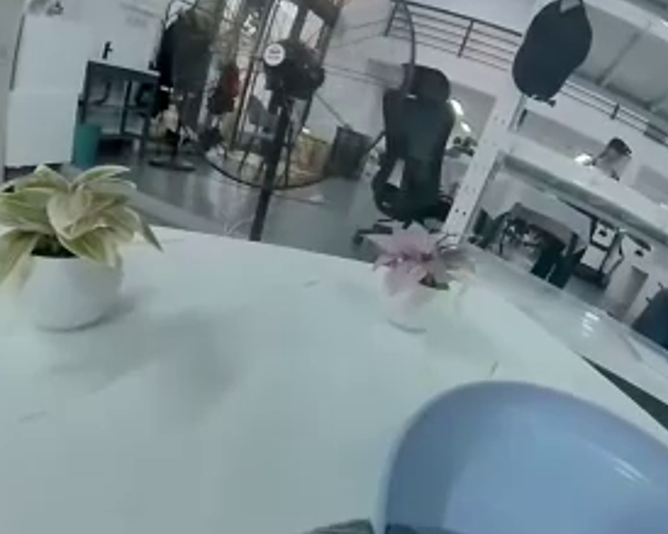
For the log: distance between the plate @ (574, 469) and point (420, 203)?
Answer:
The plate @ (574, 469) and point (420, 203) sit about 210.2cm from each other.
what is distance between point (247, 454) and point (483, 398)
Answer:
The segment joining point (247, 454) and point (483, 398) has a length of 12.2cm.
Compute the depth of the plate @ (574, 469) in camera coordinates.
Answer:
Seen from the camera, the plate @ (574, 469) lies at a depth of 15.6cm.
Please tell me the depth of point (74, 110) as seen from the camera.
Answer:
Seen from the camera, point (74, 110) lies at a depth of 242.8cm.
